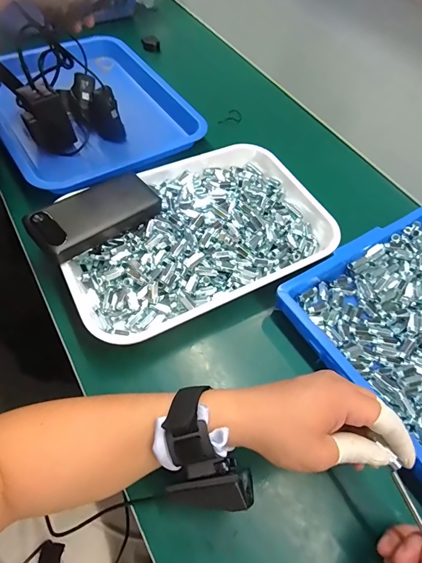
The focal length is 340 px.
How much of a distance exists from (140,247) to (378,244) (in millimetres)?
312

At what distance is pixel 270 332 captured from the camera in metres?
0.425

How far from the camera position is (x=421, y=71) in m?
0.597

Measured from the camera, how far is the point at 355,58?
0.622m

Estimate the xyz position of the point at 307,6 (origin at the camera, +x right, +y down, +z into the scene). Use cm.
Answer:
(17.2, -49.1, 61.1)

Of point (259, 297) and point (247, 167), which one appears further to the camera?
point (247, 167)

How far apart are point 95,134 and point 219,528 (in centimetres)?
57.7

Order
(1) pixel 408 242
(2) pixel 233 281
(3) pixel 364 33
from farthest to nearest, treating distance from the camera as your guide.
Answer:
(3) pixel 364 33 → (1) pixel 408 242 → (2) pixel 233 281

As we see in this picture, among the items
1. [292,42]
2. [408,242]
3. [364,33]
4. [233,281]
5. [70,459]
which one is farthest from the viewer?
[292,42]

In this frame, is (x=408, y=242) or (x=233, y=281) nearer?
(x=233, y=281)

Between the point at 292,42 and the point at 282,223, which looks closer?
the point at 282,223

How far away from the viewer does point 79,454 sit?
11.33 inches

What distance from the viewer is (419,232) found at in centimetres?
47.4

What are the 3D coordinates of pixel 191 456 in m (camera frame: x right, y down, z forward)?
(-0.015, 0.137, 0.270)

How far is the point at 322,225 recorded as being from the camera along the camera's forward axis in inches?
19.31

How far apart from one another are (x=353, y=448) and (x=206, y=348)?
0.191m

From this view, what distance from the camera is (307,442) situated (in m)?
0.254

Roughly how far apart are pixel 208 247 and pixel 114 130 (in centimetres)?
29.5

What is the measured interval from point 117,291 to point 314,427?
265 millimetres

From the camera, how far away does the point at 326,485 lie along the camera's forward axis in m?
0.342

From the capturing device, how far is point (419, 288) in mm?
448

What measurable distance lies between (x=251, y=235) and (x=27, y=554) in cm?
44.9

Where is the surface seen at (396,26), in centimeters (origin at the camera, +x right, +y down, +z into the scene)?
(30.9, -42.5, 57.2)
